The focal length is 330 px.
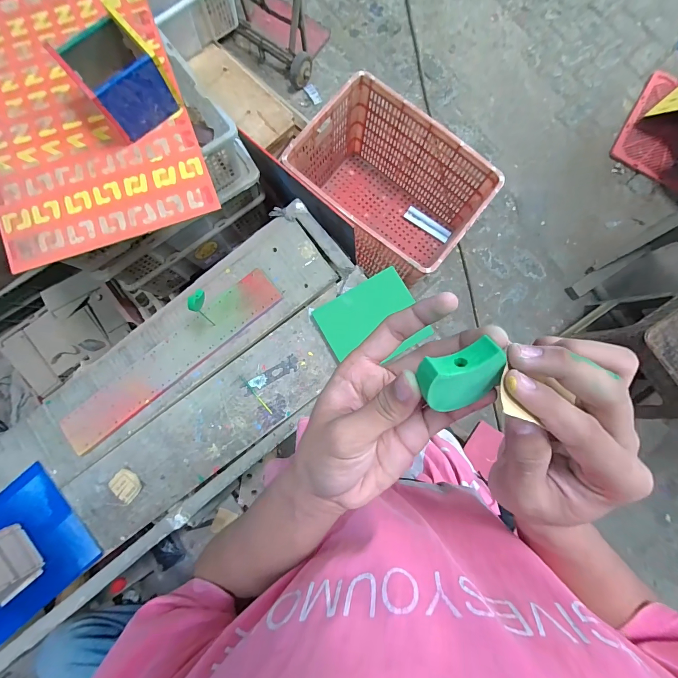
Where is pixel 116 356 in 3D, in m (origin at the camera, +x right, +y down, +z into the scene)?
(-0.506, 0.040, 0.748)

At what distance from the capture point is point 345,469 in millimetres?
181

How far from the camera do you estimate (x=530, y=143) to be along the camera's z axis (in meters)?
1.481

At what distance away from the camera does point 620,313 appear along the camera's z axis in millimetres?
1333

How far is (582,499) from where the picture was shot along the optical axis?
17.3cm

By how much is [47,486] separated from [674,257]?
7.437ft

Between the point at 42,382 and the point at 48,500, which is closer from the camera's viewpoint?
the point at 48,500

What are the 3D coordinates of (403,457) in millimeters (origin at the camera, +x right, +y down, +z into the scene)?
(40, 74, 205)

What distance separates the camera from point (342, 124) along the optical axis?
122.2 cm

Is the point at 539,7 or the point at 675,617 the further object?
the point at 539,7

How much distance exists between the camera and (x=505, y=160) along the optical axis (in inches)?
58.15

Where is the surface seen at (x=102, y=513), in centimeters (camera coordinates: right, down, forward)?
(-51.0, 37.6, 70.9)

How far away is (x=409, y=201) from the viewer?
57.04 inches

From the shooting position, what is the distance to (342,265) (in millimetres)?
768

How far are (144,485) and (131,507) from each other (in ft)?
0.163

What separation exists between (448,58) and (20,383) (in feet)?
7.671

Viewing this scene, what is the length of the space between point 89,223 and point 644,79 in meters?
2.311

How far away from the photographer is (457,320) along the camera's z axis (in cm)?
137.2

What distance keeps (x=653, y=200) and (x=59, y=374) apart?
2570mm

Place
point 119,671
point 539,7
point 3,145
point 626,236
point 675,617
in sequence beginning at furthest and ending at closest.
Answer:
1. point 539,7
2. point 626,236
3. point 3,145
4. point 675,617
5. point 119,671

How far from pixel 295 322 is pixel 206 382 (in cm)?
23.9

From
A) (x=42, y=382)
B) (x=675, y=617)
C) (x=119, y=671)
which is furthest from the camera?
(x=42, y=382)

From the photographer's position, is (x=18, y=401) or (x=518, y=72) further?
(x=518, y=72)
